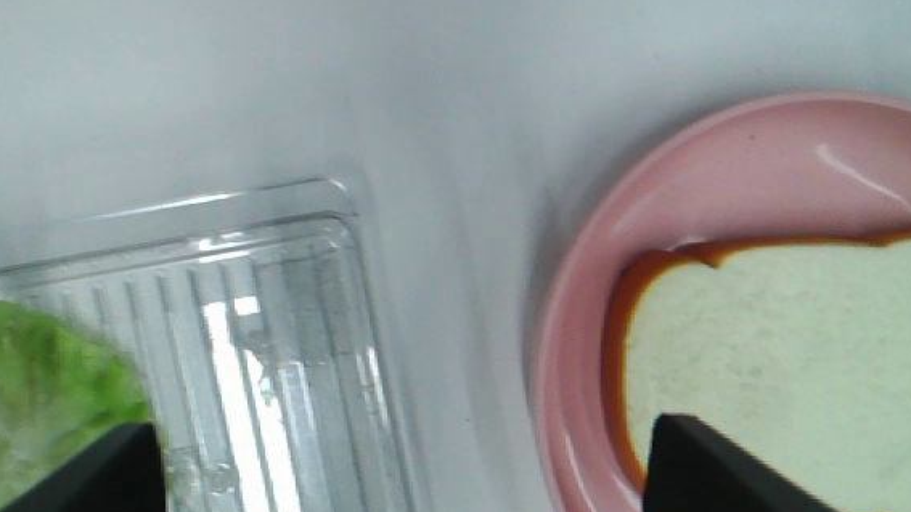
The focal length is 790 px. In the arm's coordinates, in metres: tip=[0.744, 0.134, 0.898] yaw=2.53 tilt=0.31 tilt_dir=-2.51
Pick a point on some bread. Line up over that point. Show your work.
Bread: at (778, 341)
Going straight down, the gripper lands at: (344, 319)
Offset right in the image ≈ 0.146 m
Offset up in the image ≈ -0.001 m
Image right, in the arm's axes = (cos(yaw), sin(yaw)) = (cos(2.53), sin(2.53)) = (-0.819, 0.574)
Image up, in the arm's axes = (-sin(yaw), cos(yaw)) = (-0.574, -0.819)
Move = offset right * image right + offset up * image up = 0.146 * (-0.819, 0.574) + (-0.001) * (-0.574, -0.819) = (-0.119, 0.085) m
Target = tip + move = (0.744, 0.134) + (-0.119, 0.085) = (0.625, 0.219) m
Length of the move = sqrt((-0.119)^2 + 0.085^2) = 0.146 m
Lined up to begin with (within 0.02 m)? 0.146 >= 0.02, so no
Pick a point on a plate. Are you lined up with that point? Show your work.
Plate: at (788, 164)
Going straight down, the gripper lands at: (344, 319)
Offset right in the image ≈ 0.160 m
Offset up in the image ≈ 0.061 m
Image right, in the arm's axes = (cos(yaw), sin(yaw)) = (cos(2.53), sin(2.53)) = (-0.819, 0.574)
Image up, in the arm's axes = (-sin(yaw), cos(yaw)) = (-0.574, -0.819)
Move = offset right * image right + offset up * image up = 0.160 * (-0.819, 0.574) + 0.061 * (-0.574, -0.819) = (-0.166, 0.042) m
Target = tip + move = (0.744, 0.134) + (-0.166, 0.042) = (0.578, 0.176) m
Length of the move = sqrt((-0.166)^2 + 0.042^2) = 0.171 m
Lined up (within 0.02 m)? 0.171 >= 0.02, so no
